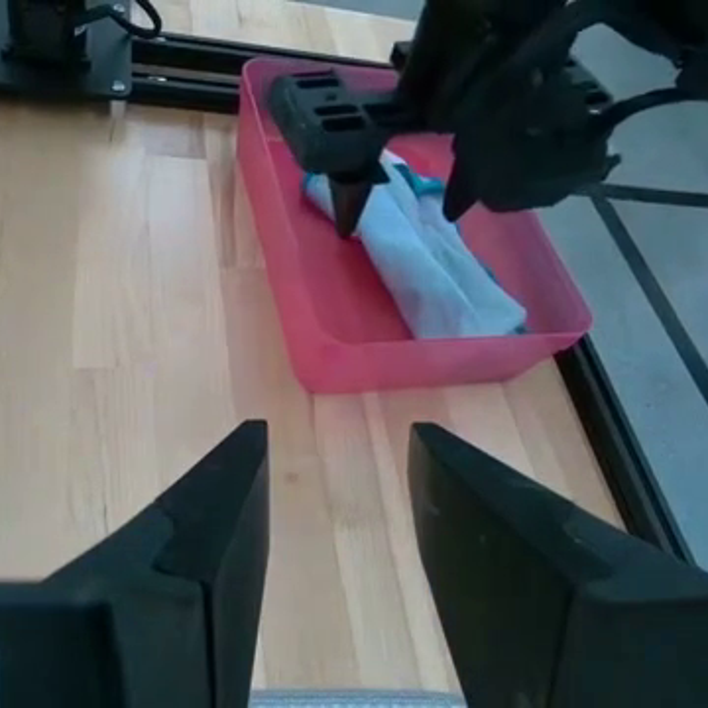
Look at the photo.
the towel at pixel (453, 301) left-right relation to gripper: Right
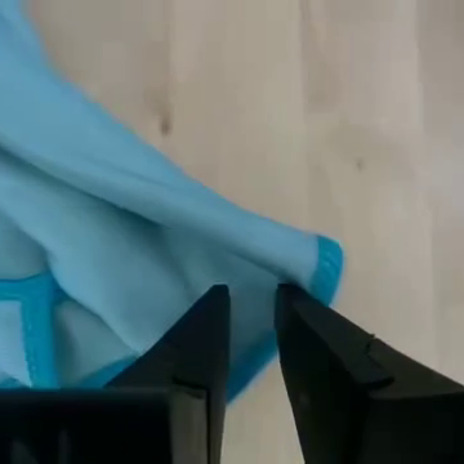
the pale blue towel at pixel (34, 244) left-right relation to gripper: Left
